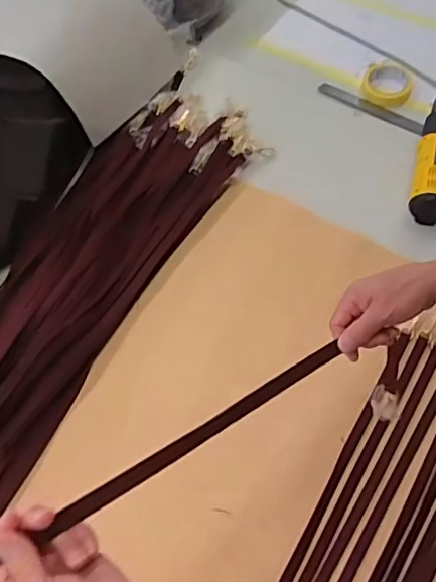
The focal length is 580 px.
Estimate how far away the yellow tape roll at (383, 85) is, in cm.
116.3
